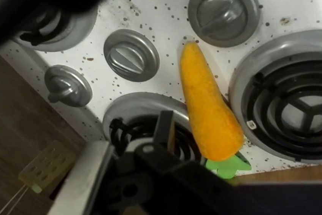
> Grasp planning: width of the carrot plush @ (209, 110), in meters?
about 0.033 meters
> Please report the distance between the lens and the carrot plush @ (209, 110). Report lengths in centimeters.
about 23.5 centimeters
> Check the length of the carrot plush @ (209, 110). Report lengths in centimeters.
about 9.7 centimeters
